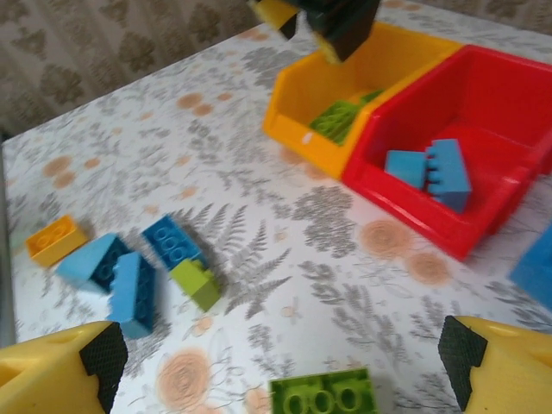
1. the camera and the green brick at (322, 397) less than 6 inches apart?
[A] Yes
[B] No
B
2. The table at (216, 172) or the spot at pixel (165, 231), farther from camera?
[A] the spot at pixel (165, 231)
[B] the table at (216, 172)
B
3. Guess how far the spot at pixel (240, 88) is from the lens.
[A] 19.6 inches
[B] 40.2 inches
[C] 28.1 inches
A
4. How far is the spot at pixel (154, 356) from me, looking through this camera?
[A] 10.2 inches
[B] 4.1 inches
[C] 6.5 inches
A
